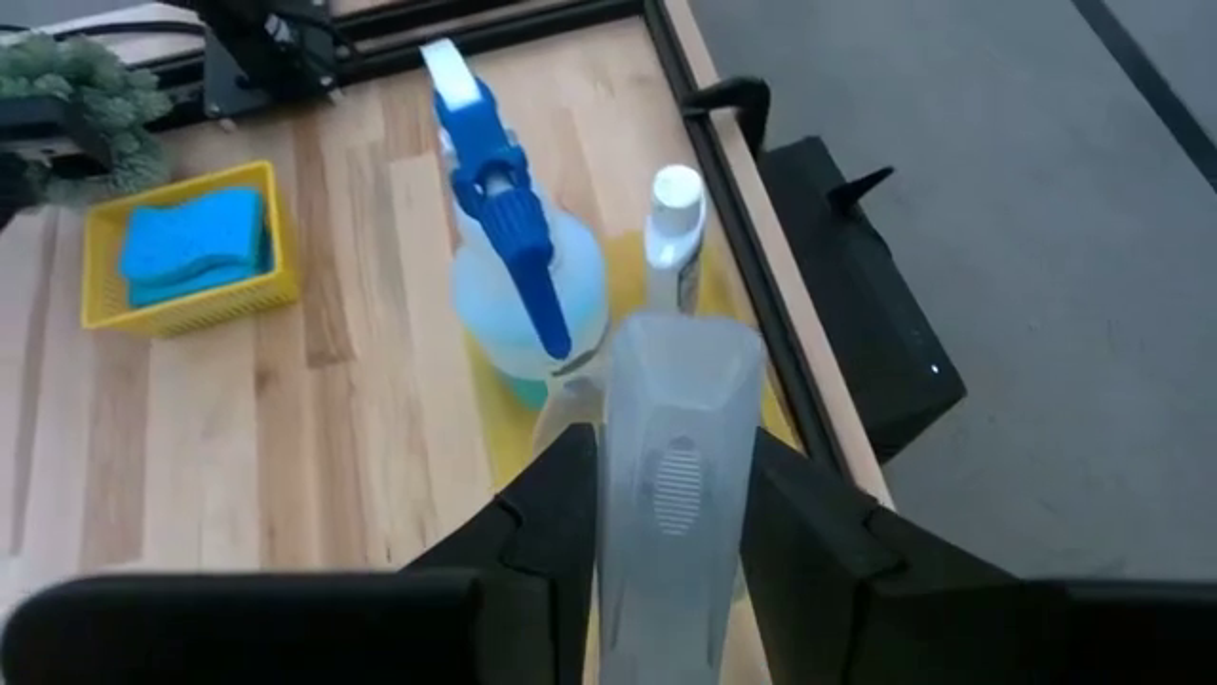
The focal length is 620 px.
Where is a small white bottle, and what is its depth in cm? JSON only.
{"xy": [674, 227], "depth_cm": 33.4}
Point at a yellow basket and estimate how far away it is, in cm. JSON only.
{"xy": [187, 248], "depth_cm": 48.1}
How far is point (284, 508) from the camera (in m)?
0.457
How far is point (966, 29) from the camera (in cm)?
160.5
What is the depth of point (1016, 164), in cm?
145.2
